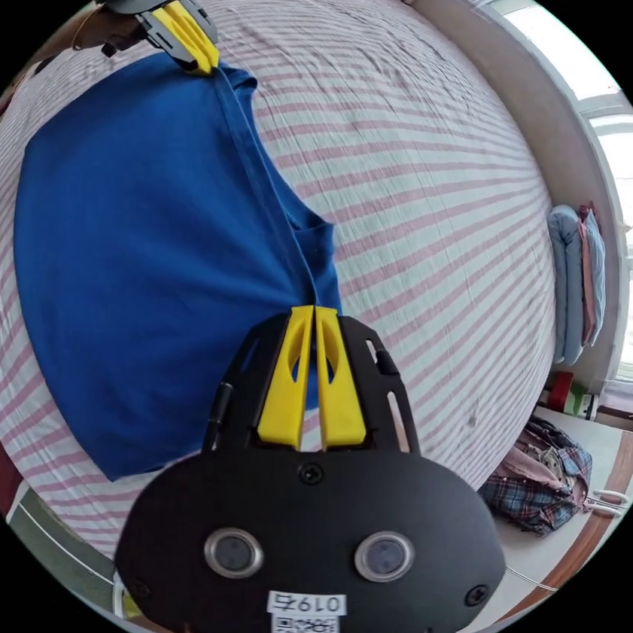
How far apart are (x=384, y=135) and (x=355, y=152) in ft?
0.245

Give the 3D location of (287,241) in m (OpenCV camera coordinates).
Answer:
(-0.030, -0.076, 0.203)

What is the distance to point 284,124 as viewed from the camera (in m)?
0.192

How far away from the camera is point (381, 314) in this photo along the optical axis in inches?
10.01

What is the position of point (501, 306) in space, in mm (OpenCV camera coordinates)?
(406, -18, 356)

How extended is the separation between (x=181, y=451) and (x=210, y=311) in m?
0.163

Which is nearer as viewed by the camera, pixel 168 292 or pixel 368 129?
pixel 168 292

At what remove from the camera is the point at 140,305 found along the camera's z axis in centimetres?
16.5

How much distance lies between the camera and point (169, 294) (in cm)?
17.4

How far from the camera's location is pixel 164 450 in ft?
0.557

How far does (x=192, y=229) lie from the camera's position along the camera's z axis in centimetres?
17.4

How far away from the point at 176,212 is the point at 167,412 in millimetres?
204

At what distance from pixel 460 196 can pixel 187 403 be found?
51.1 cm

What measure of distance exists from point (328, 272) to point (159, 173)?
0.217 metres

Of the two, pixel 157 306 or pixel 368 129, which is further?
pixel 368 129

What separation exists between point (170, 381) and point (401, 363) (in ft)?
0.916

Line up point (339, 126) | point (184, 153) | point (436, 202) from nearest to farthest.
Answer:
point (184, 153) → point (339, 126) → point (436, 202)

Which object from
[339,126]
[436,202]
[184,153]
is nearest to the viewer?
[184,153]

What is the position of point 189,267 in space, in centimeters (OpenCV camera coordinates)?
(-12.3, -4.7, 17.9)

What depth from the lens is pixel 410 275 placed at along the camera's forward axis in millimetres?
264

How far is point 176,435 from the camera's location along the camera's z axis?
0.176 meters

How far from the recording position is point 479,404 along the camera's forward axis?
355mm
